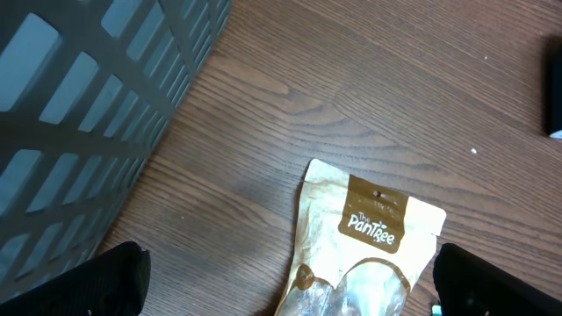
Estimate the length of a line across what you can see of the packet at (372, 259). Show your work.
Actual size ~ 13.2 cm
Edges: (296, 237), (419, 273)
Size in the image = sqrt((419 - 296)**2 + (273 - 237)**2) = 128 px
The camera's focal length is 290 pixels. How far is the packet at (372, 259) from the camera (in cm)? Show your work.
Distance = focal length * actual size / size in the image = 290 * 13.2 / 128 = 29.9 cm
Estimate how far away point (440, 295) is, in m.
0.090
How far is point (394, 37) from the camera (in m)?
0.317
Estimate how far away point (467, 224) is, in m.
0.313
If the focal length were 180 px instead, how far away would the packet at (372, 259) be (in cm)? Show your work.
Distance = focal length * actual size / size in the image = 180 * 13.2 / 128 = 18.6 cm
